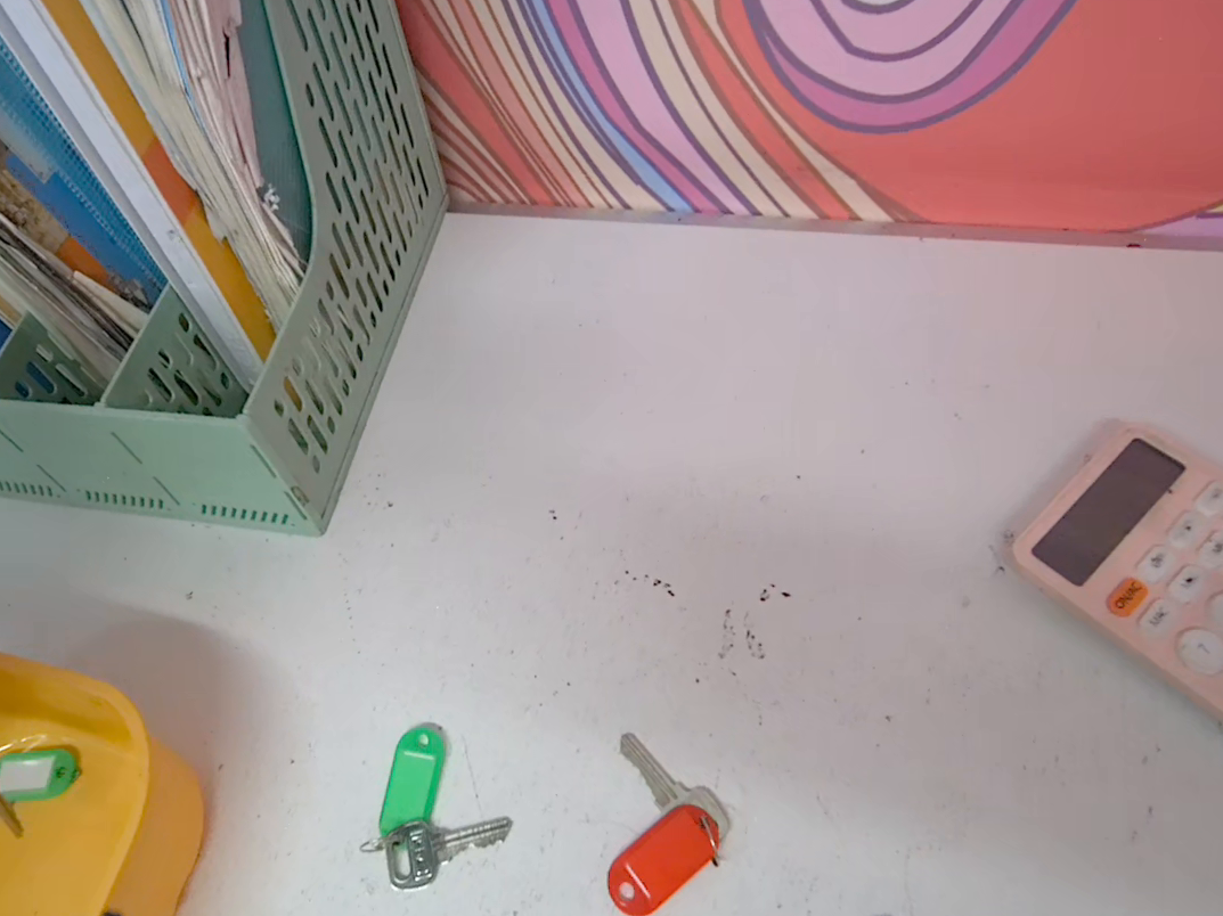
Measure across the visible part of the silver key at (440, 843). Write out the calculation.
Real size ~ 5.1 cm
Endpoints: (388, 867), (500, 817)
Apparent size = sqrt((500 - 388)**2 + (867 - 817)**2) = 123 px
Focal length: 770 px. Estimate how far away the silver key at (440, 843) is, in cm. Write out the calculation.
Distance from the camera = focal length * real size / apparent size = 770 * 5.1 / 123 = 31.9 cm
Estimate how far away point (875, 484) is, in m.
0.36
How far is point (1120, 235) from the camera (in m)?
0.42
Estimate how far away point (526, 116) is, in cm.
49.5
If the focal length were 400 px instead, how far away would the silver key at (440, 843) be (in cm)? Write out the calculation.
Distance from the camera = focal length * real size / apparent size = 400 * 5.1 / 123 = 16.6 cm
